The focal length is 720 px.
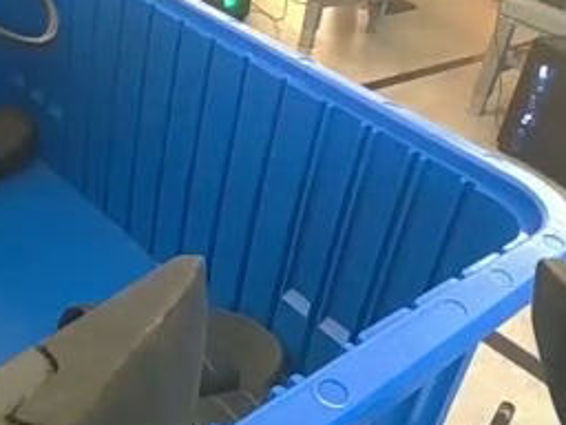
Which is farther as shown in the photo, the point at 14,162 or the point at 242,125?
the point at 14,162

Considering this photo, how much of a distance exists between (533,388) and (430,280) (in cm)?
165.1

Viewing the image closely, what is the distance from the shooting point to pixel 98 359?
7.4 centimetres

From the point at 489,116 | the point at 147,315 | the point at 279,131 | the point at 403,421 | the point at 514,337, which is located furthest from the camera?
the point at 489,116

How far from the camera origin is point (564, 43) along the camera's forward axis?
2.79 meters

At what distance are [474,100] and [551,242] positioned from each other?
3.16 m

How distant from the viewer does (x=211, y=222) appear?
1.600ft

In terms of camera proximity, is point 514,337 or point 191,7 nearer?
point 191,7

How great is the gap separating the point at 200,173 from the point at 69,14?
182mm

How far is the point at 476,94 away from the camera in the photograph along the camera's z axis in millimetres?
3262

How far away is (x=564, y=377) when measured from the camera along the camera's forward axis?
9.5 centimetres

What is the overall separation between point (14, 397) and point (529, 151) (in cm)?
305.2

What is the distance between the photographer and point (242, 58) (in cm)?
43.0

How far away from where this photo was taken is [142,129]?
20.45 inches

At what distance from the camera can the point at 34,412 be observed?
64 mm

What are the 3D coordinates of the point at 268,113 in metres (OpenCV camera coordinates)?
(-0.008, -0.059, 0.424)

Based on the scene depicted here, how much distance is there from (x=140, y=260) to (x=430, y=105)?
288.3cm

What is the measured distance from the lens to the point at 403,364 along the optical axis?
19.7cm

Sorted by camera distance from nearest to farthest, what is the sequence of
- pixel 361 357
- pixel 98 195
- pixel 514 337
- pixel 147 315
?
pixel 147 315, pixel 361 357, pixel 98 195, pixel 514 337

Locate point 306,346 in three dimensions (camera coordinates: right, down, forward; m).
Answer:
(0.015, 0.082, 0.447)

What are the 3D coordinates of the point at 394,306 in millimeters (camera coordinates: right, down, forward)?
(61, 51, 389)

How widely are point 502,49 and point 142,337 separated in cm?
328.8

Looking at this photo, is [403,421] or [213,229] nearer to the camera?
[403,421]
